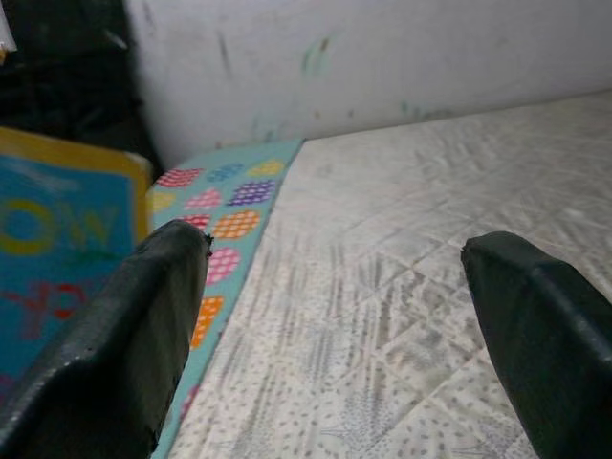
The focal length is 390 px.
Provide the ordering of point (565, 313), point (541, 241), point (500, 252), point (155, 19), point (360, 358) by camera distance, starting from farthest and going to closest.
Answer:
1. point (155, 19)
2. point (541, 241)
3. point (360, 358)
4. point (500, 252)
5. point (565, 313)

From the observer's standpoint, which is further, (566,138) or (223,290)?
(566,138)

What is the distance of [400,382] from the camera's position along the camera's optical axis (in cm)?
53.1

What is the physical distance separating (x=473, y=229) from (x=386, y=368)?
1.240 ft

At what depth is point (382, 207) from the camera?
0.938 m

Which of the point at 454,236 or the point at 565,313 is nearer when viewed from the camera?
the point at 565,313

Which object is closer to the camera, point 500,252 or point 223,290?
point 500,252

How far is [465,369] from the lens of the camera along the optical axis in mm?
526

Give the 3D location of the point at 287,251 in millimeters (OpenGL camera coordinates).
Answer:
(-40, -54, -867)

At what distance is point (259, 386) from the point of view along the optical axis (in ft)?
1.894

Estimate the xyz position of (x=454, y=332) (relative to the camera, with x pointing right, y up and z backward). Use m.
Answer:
(0.223, -0.157, -0.582)

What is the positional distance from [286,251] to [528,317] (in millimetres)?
800

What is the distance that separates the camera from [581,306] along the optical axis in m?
0.064

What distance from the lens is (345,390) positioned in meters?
0.538

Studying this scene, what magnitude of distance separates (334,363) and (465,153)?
0.773 metres

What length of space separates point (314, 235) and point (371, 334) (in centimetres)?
33.0

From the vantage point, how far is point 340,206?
987 millimetres

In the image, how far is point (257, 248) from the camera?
906 millimetres

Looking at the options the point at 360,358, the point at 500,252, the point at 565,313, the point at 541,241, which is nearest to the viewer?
the point at 565,313

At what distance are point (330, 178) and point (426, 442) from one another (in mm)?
793

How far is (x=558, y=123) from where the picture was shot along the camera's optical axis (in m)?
1.130

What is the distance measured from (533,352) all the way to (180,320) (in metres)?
0.070

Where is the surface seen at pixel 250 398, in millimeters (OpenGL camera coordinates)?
(-80, -247, -563)
